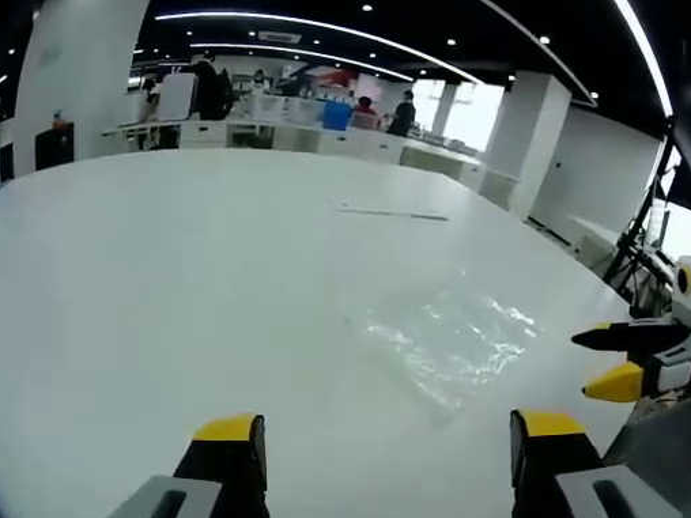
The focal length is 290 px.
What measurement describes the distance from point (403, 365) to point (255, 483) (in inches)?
8.18

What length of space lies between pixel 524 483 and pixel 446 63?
607.4 cm

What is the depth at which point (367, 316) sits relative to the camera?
12.25 inches

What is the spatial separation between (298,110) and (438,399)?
2572 millimetres

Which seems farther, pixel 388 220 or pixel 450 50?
pixel 450 50

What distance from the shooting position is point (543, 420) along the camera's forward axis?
0.07m

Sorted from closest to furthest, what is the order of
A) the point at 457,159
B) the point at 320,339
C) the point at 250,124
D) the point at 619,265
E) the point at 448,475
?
the point at 448,475 → the point at 320,339 → the point at 619,265 → the point at 250,124 → the point at 457,159

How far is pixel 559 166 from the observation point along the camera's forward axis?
3705mm

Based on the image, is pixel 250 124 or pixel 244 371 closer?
pixel 244 371

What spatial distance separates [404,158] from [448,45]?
135.70 inches

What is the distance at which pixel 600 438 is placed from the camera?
17.1cm

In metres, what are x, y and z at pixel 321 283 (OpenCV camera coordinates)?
(-0.029, 0.029, 0.350)

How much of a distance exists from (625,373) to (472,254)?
1.365 ft

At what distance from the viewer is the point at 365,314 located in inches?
12.28

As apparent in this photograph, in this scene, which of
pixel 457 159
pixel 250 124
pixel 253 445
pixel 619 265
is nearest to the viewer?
pixel 253 445

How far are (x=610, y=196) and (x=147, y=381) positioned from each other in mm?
5054

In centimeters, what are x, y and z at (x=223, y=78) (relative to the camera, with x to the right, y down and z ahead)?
(-105.1, -149.3, 187.8)

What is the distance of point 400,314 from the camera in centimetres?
32.2

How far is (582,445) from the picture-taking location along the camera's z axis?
54 mm

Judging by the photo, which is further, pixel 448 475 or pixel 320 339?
pixel 320 339

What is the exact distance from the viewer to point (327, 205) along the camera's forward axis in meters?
0.59

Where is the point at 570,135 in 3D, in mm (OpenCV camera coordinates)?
(3672, -2253, 3437)

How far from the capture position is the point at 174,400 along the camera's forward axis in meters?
0.18
